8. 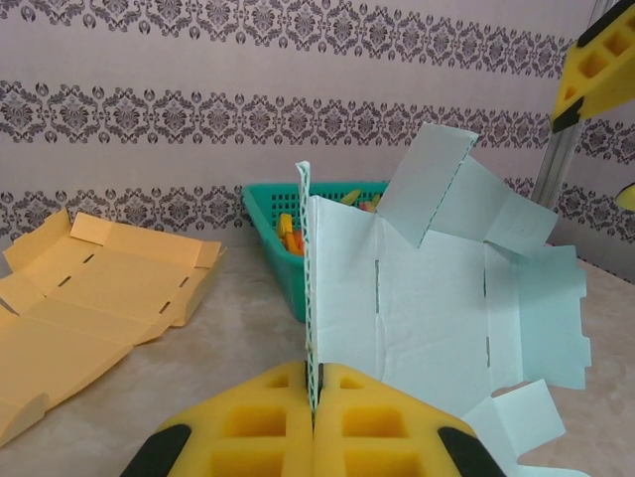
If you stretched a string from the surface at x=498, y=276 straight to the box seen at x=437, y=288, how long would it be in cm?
Around 8.1 cm, point to point.
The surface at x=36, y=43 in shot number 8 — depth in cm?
Somewhere near 44.2 cm.
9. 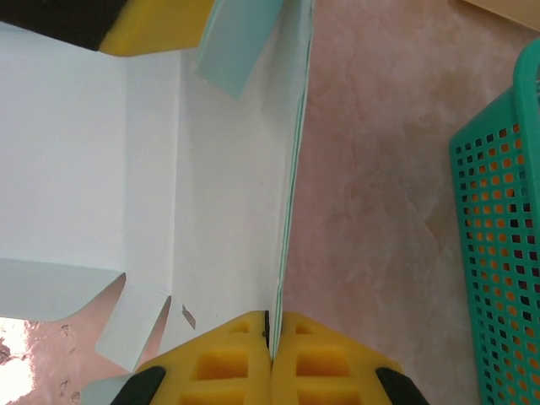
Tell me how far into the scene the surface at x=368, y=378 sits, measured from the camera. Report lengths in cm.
Roughly 5.9 cm from the viewpoint.
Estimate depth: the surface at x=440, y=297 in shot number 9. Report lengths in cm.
That's 29.3 cm.
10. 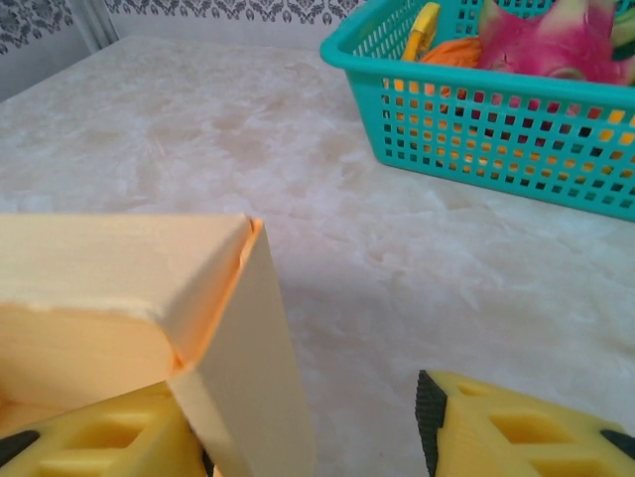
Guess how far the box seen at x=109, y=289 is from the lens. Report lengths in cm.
That's 6.3 cm.
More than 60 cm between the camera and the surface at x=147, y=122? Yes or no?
no
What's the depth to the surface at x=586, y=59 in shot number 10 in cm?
Close to 26.4 cm.
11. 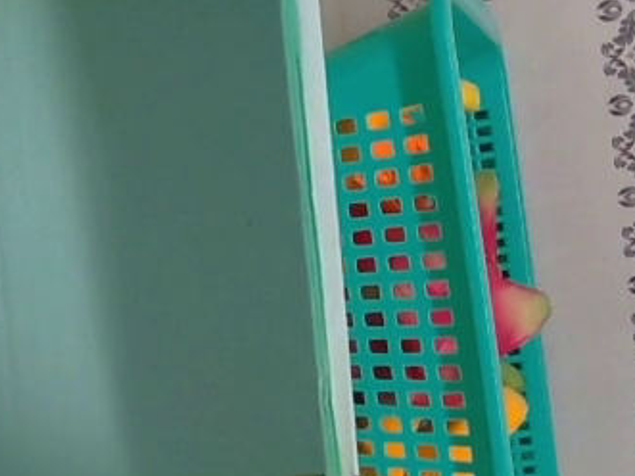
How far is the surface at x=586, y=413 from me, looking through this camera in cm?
Depth: 52.2 cm.
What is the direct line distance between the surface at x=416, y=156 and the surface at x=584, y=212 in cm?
About 26.9 cm.
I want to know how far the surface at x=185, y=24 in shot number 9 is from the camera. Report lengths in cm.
7.2 cm.
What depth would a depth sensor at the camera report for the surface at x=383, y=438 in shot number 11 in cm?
Its depth is about 29.5 cm.
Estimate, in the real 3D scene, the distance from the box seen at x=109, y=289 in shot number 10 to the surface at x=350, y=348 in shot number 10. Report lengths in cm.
Roughly 18.4 cm in a straight line.
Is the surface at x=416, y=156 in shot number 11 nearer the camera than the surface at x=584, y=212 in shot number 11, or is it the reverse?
the surface at x=416, y=156 in shot number 11
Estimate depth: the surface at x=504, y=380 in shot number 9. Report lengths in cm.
Maybe 25.4 cm.
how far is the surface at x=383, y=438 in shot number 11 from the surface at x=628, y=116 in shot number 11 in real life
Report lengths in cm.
Estimated: 29.6 cm.
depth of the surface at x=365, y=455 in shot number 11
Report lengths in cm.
Somewhere near 30.1 cm.
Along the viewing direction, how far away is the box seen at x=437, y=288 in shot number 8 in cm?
Somewhere near 18.5 cm.
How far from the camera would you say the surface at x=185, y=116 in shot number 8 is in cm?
53.3 cm from the camera.
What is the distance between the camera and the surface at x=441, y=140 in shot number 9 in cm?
Roughly 30.5 cm from the viewpoint.
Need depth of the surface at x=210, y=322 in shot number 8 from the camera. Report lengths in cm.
45.6 cm, roughly.
